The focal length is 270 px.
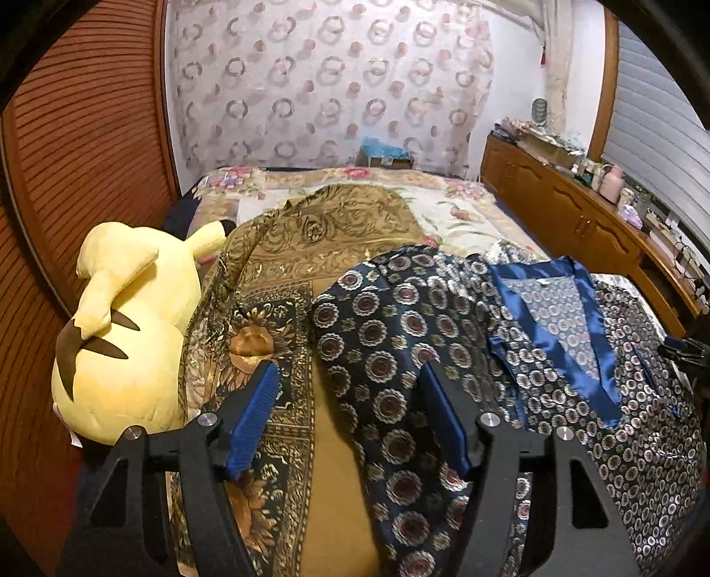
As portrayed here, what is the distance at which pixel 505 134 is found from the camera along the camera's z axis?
1.527m

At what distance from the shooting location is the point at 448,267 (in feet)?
0.632

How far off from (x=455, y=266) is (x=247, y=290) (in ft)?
0.511

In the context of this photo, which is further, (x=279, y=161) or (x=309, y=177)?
(x=279, y=161)

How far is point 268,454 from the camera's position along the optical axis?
0.118 meters

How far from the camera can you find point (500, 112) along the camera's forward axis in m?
1.548

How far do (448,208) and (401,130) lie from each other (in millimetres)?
1047

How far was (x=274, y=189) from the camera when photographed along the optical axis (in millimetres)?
1003

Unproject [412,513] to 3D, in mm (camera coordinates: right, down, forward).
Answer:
(27, 91, 86)

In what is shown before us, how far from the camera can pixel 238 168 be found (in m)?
1.082

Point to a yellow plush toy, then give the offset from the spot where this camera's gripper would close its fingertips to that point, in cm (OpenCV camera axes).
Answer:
(124, 337), offset (-30.7, 2.0, 15.1)

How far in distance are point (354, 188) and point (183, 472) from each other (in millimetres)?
241

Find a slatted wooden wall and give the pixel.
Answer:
[66, 177]

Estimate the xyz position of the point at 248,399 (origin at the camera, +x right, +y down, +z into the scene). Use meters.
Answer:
(-0.033, 0.034, 0.083)

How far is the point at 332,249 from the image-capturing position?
0.206 meters

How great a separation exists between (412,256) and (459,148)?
2.074 metres

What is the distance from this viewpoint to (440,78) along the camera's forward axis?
1.374 metres

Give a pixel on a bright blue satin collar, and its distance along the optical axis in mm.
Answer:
[554, 337], 226 mm

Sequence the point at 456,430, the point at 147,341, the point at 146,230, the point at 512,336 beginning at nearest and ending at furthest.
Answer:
1. the point at 456,430
2. the point at 512,336
3. the point at 147,341
4. the point at 146,230

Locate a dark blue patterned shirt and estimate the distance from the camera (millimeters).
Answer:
(399, 337), 134 millimeters

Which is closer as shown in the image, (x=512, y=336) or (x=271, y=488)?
(x=271, y=488)
